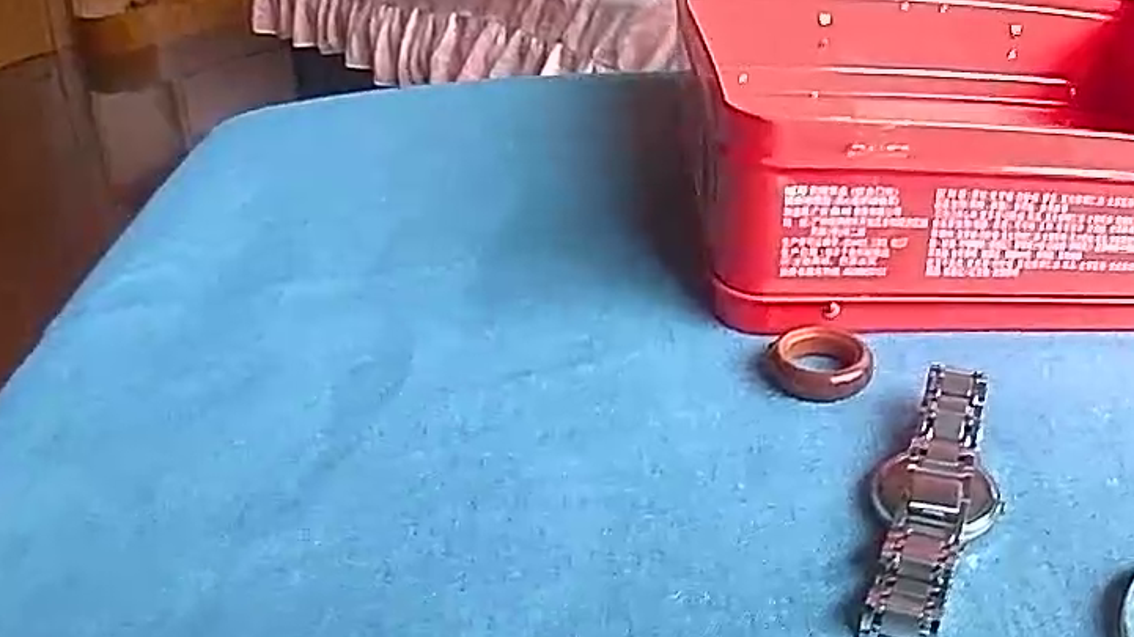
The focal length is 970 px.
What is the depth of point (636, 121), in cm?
42.8
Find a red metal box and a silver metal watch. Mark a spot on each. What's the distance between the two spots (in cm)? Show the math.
Red metal box: pixel (917, 154), depth ≈ 25.5 cm
Silver metal watch: pixel (935, 496), depth ≈ 21.8 cm
Offset across the image ≈ 9.2 cm
Depth offset = 25.5 - 21.8 = 3.7 cm
Straight-line distance = sqrt(offset across the image^2 + depth offset^2) = sqrt(9.2^2 + 3.7^2) = 9.9 cm
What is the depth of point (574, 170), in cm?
38.6
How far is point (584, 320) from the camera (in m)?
0.292
